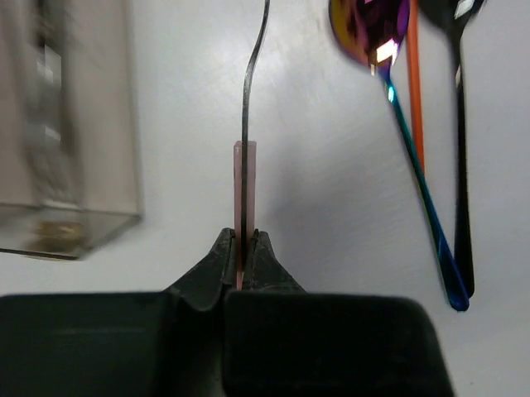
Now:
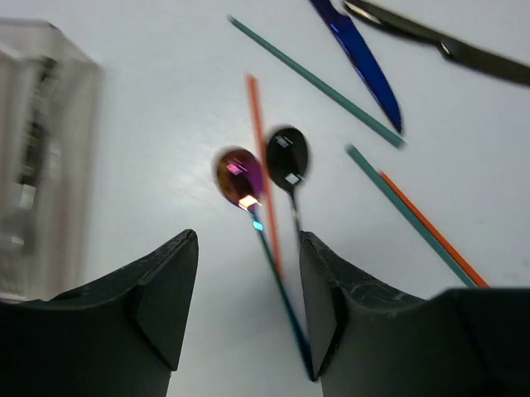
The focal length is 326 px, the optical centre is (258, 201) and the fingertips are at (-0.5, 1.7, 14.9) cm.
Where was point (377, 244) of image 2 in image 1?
out of view
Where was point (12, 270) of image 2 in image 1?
[54, 172]
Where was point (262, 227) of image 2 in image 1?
[399, 96]
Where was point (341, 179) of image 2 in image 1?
out of view
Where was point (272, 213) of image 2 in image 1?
[415, 71]
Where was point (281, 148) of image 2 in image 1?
out of view
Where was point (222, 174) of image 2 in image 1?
[345, 3]
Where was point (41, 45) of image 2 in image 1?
out of view
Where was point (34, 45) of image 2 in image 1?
out of view
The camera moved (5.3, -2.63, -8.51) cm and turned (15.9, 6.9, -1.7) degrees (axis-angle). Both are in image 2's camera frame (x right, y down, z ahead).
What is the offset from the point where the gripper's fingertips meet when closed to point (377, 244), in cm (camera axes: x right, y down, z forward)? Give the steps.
Match in image 1: out of view, so can't triangulate
Depth ≈ 28.0 cm
Right of the camera = (x − centre x) × depth ÷ focal length = (377 − 258) × 28.0 ÷ 326 = 10.2 cm
Down from the camera = (y − centre y) × depth ÷ focal length = (244 − 201) × 28.0 ÷ 326 = 3.7 cm
Offset = (right, down, depth) − fingertips = (10.2, 3.7, 28.0) − (-0.5, 1.7, 14.9) = (10.7, 2.0, 13.1) cm
Would the fingertips close on that exact spot? no
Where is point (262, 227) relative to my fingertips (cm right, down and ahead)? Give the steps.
Match in image 1: (399, 96)
Lens distortion: small
Without the rotation = (399, 96) rotated by (-15.9, -6.9, 1.7) degrees = (351, 196)
Parallax in x = 351 − 262 = 89 px
Pixels from centre = 351 − 258 = 93 px
Depth = (focal length × move right − pixels from centre × move ahead) ÷ parallax = (326 × 5.3 − 93 × (-8.51)) ÷ 89 = (1727.8 − (-791.43)) ÷ 89 = 2519.23 ÷ 89 = 28.3 cm
Right of the camera = (x − centre x) × depth ÷ focal length = (262 − 258) × 28.3 ÷ 326 = 0.3 cm
Down from the camera = (y − centre y) × depth ÷ focal length = (227 − 201) × 28.3 ÷ 326 = 2.3 cm
Offset = (right, down, depth) − fingertips = (0.3, 2.3, 28.3) − (-0.5, 1.7, 14.9) = (0.8, 0.6, 13.4) cm
Would the fingertips close on that exact spot? no
